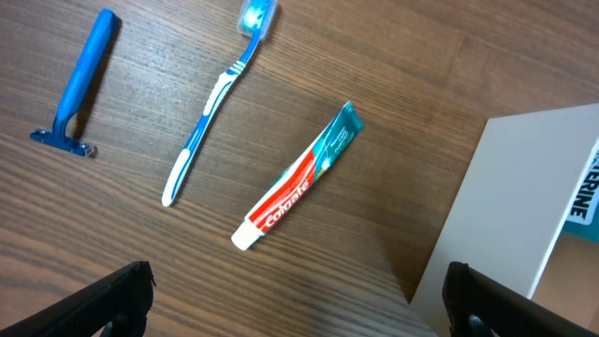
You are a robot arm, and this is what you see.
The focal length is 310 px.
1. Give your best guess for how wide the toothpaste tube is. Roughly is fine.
approximately 2 centimeters
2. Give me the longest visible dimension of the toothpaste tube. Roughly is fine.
approximately 14 centimeters
